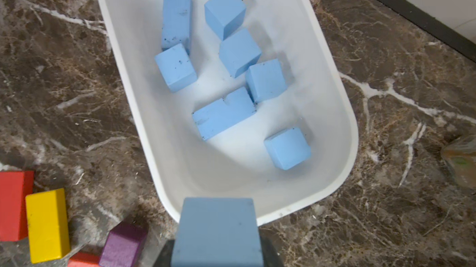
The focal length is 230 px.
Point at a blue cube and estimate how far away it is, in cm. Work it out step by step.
Location: (217, 260)
Edges: (171, 258), (262, 259)
Span in pixels = √((262 − 171)² + (259 − 258)²) = 91 px
Actual span ≈ 3.0 cm
Depth = focal length × actual span ÷ span in pixels = 230 × 3.0 ÷ 91 = 7.6 cm
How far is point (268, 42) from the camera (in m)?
0.25
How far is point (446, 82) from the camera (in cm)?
25.6
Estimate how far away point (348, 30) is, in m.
0.26
